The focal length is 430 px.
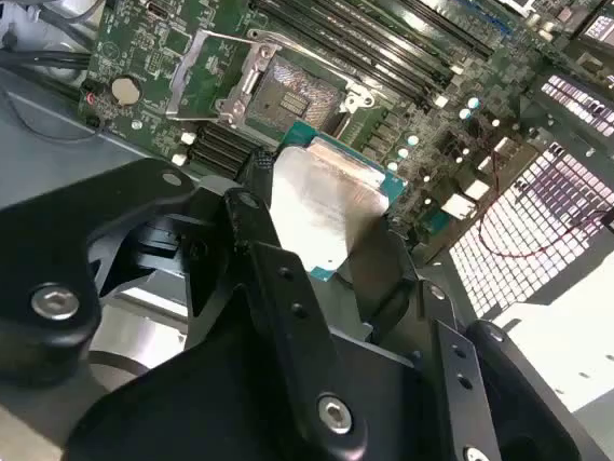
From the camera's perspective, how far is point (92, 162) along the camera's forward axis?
0.297 metres

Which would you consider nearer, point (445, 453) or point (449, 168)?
point (445, 453)

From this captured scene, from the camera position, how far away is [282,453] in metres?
0.060

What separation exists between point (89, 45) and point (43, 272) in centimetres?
30.4

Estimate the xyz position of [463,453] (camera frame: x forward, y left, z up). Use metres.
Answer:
(0.067, -0.024, -0.035)

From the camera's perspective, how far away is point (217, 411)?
0.062 m

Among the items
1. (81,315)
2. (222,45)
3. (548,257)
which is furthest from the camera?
(222,45)

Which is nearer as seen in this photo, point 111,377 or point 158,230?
point 158,230

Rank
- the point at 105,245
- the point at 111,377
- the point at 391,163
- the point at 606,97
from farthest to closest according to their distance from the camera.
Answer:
the point at 111,377 → the point at 391,163 → the point at 606,97 → the point at 105,245

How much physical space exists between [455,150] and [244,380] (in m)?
0.311

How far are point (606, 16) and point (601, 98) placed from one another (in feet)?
0.218

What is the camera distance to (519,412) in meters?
0.096

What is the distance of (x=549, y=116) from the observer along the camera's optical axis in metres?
0.299

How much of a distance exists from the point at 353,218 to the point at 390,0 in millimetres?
196

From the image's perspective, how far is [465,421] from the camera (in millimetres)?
74

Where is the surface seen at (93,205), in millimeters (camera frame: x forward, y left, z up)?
(80, 41, 5)

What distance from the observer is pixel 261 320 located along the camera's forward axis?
0.250ft

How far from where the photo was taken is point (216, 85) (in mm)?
309

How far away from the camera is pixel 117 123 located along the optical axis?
1.068 ft

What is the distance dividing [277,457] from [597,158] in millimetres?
278

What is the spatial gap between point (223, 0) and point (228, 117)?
0.079 metres

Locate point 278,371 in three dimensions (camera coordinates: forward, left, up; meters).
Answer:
(0.066, 0.004, -0.022)

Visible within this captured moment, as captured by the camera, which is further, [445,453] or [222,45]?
[222,45]
